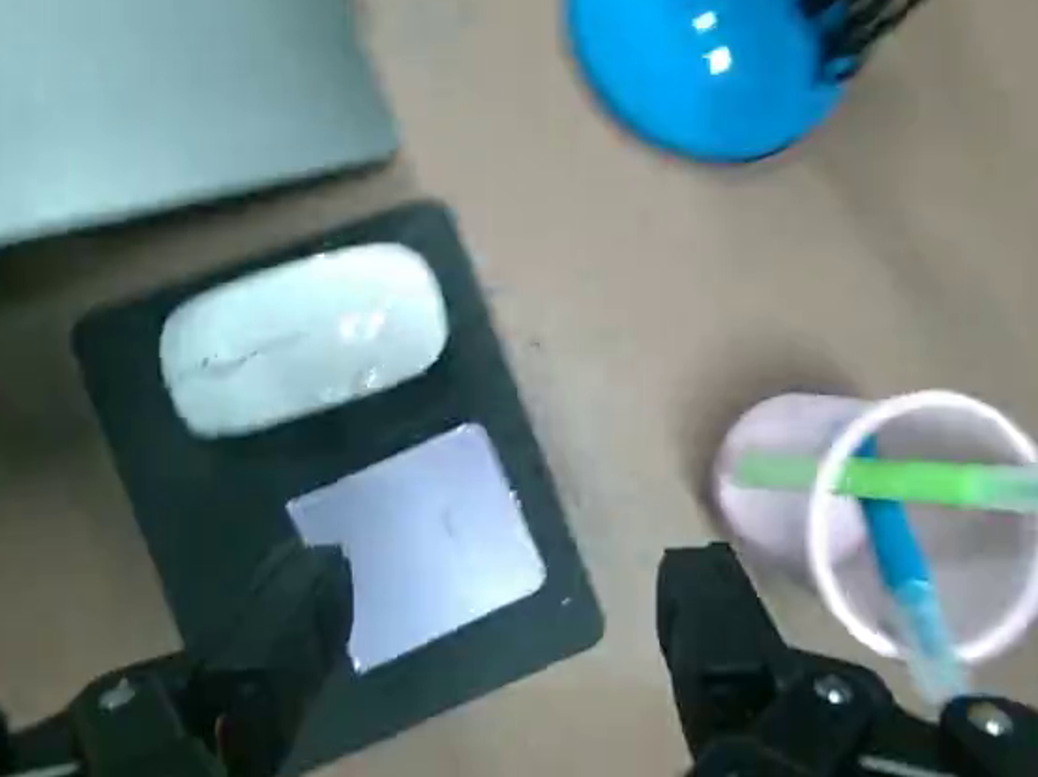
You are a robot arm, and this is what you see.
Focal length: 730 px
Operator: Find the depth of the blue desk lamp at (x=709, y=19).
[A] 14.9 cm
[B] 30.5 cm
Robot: B
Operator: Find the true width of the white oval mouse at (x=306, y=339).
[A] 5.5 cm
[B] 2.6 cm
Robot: A
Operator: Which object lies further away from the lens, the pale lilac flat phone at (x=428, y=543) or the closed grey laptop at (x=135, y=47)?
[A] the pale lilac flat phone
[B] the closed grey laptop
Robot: A
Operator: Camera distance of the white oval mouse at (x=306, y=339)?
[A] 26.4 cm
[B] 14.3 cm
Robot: A
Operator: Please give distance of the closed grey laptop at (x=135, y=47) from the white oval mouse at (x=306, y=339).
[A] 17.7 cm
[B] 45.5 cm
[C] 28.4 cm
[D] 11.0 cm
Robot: D
